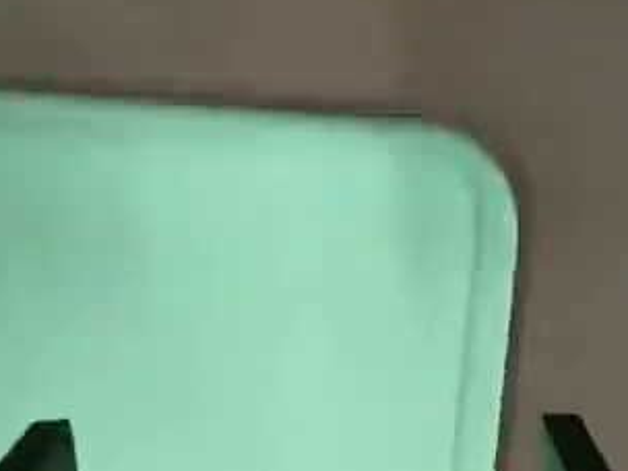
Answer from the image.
Camera-to-surface at <230, 418> range?
0.288 meters
Tell me if the surface at <50, 323> is beyond 0.2 meters from the camera. Yes or no?
Yes
Please tell me the depth of the surface at <195, 63> as seen from the camera.
0.268 meters
Determine whether the surface at <534, 447> is located at a distance greater than 0.4 meters from the camera. Yes or no?
No
In this picture, how far from the camera is the surface at <232, 193>?
0.273 meters
Report the depth value at the surface at <323, 75>.
0.269 meters
Camera-to-surface at <430, 234> range?
0.275 meters
Please estimate how far the surface at <195, 63> lies from the surface at <430, 234>.
0.099 meters
